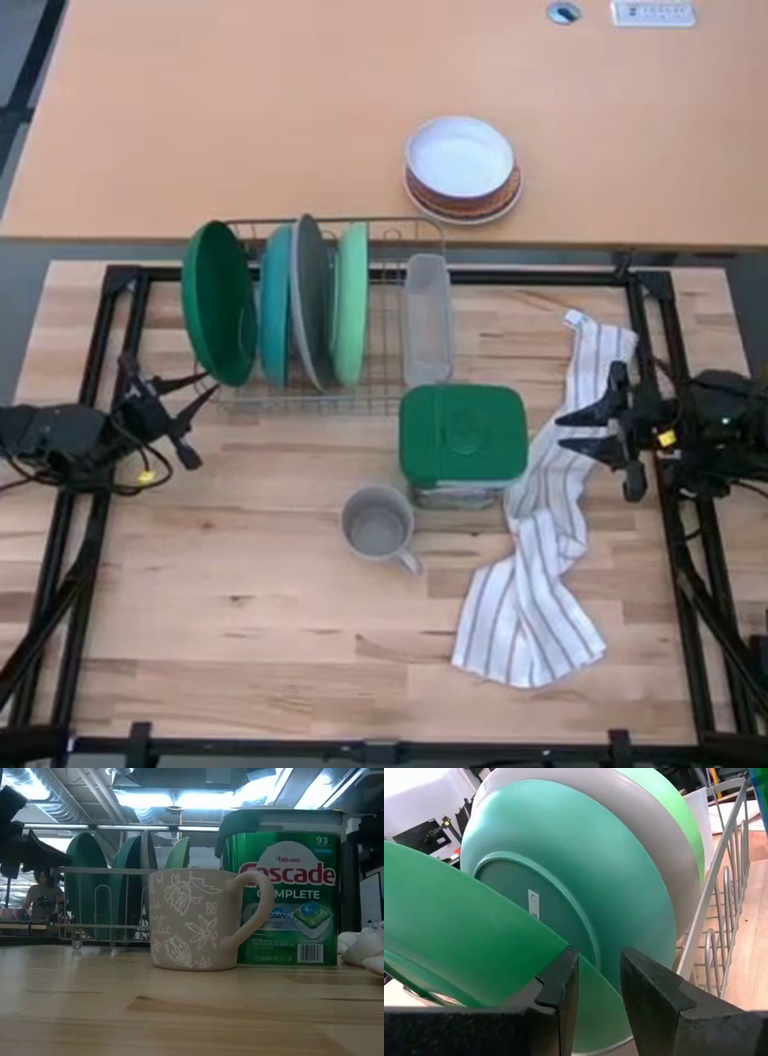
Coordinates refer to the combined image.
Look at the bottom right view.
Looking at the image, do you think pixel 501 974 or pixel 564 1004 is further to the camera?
pixel 501 974

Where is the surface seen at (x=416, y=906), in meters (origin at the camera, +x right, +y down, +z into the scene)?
(-0.073, -0.002, 0.116)

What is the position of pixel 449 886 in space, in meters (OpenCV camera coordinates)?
(-0.057, -0.011, 0.115)

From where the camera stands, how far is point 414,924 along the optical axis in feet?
0.379

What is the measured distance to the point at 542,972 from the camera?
0.079m

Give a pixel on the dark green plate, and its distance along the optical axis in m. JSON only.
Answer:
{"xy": [419, 920], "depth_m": 0.115}

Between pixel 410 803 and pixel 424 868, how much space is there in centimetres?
443.5

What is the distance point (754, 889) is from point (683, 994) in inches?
14.09

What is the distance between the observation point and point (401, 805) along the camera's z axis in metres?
3.561

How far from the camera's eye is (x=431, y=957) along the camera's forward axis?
0.387 ft

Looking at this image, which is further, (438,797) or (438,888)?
(438,797)

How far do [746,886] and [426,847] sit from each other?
3.197 meters

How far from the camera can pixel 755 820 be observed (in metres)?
0.509

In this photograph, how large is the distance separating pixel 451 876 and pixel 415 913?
2.4 centimetres

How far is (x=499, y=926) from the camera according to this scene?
0.098m

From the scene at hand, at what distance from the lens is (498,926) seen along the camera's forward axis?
9.8 cm

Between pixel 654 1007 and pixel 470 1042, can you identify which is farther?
pixel 654 1007

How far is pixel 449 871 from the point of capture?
114 millimetres
